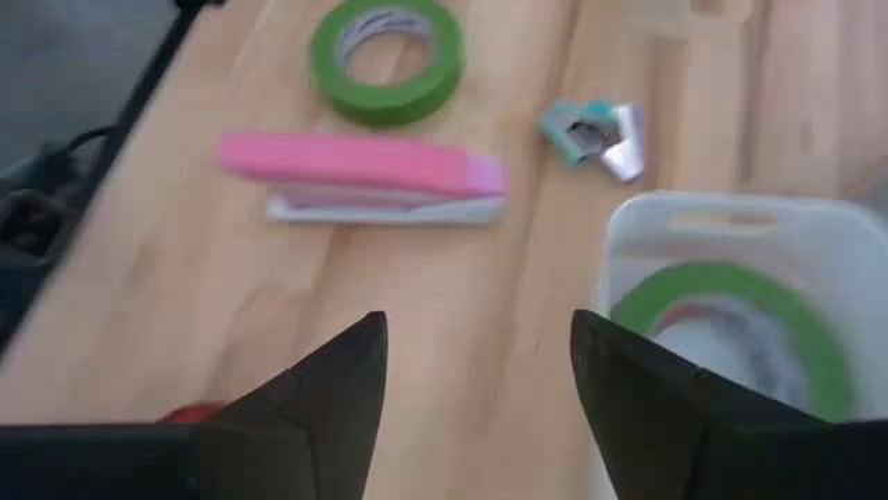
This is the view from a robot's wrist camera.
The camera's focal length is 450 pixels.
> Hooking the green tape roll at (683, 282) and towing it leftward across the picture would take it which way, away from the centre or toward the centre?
toward the centre
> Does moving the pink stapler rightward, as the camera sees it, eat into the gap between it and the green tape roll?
yes
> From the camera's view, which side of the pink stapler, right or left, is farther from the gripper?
left
